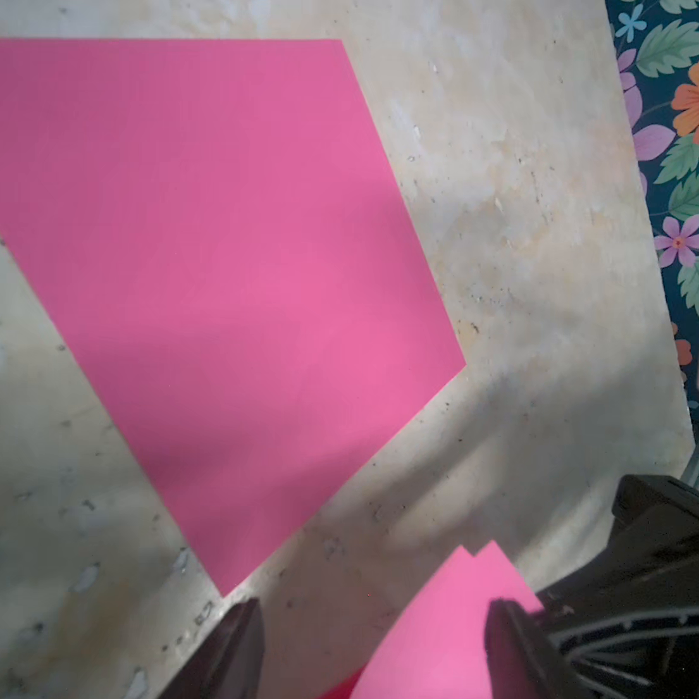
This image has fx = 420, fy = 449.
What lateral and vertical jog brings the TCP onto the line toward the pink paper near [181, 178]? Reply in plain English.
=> To face the pink paper near [181, 178] head-on, the hand should translate 6.1 cm left and 8.2 cm up.
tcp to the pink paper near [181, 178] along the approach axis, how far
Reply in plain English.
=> Measured along the approach axis, the fingertips are short of the pink paper near [181, 178] by 7.9 cm.
